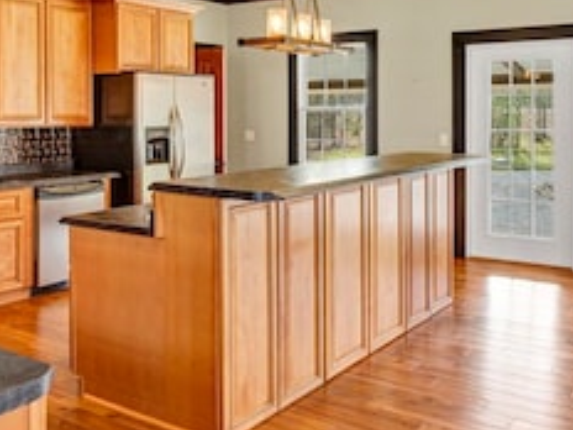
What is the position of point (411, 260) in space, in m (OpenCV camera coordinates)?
(0.78, 0.26, 4.44)

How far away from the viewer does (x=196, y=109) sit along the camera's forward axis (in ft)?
19.7

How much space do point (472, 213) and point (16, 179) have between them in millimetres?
3850

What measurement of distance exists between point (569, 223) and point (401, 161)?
2.11 m

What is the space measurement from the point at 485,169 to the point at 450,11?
145cm

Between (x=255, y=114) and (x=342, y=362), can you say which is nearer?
(x=342, y=362)

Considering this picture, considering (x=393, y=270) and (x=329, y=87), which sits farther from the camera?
(x=329, y=87)

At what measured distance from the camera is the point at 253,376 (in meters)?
3.15

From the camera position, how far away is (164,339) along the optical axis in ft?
10.4

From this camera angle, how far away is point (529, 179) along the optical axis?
604cm

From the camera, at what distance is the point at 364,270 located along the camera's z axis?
3.92 metres

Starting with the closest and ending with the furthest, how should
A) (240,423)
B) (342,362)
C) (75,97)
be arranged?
(240,423) → (342,362) → (75,97)

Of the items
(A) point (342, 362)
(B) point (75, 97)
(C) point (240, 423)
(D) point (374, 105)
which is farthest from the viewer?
(D) point (374, 105)

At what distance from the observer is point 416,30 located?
639 cm

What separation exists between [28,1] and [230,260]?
3.23 meters

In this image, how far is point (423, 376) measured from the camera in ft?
12.2

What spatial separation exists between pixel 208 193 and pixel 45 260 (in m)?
2.68

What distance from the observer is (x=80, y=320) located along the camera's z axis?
11.3ft

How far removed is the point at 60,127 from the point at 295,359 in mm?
3386

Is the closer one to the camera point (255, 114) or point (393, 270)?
point (393, 270)

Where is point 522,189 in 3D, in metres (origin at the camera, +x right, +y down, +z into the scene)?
(2.04, -0.25, 6.10)

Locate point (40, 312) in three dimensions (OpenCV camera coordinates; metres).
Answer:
(-1.61, 0.62, 4.78)

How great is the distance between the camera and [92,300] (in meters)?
3.40
